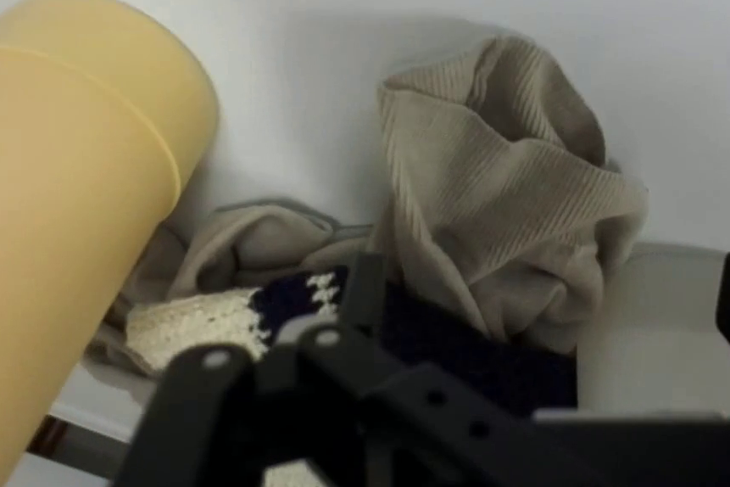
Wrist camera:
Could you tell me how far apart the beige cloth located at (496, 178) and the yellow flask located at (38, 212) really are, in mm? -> 166 mm
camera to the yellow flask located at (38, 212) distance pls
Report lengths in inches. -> 7.8 in
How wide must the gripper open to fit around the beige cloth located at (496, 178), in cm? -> 10.7 cm
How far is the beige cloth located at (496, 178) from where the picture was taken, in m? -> 0.262 m
